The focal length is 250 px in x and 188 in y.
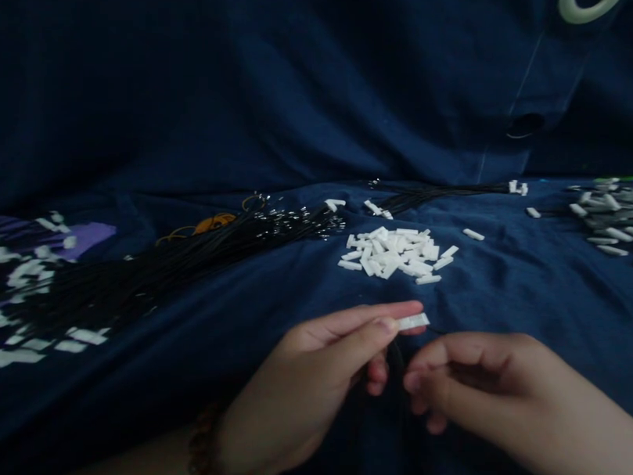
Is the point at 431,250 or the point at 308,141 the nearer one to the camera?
the point at 431,250

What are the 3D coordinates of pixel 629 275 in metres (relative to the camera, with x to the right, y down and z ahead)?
(0.356, 0.059, 0.216)

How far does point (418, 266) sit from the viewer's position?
28.3 centimetres

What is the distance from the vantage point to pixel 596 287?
214 mm

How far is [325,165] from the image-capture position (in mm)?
429

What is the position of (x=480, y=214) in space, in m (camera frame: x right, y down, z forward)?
(0.258, -0.048, 0.349)

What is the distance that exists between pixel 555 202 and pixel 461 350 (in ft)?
1.339

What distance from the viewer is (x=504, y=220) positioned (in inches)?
12.94

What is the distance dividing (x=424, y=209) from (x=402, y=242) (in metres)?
0.114

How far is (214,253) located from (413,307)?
0.875 ft

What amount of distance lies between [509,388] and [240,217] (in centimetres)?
36.1

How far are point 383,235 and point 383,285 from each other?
92 millimetres

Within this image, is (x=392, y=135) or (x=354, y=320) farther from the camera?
(x=392, y=135)

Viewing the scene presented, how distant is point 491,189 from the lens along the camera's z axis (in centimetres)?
38.6

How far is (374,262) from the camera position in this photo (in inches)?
11.79

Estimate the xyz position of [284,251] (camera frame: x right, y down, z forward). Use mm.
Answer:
(-40, 24, 352)

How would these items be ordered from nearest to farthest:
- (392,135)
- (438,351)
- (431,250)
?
(438,351) → (431,250) → (392,135)

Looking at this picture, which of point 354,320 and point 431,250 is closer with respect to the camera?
point 354,320

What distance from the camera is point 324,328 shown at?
6.45 inches

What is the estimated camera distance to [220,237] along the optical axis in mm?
358

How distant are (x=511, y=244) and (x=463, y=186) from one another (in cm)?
18.2

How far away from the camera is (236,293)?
29.7cm

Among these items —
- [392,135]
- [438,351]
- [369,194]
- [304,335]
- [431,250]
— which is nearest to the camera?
[438,351]
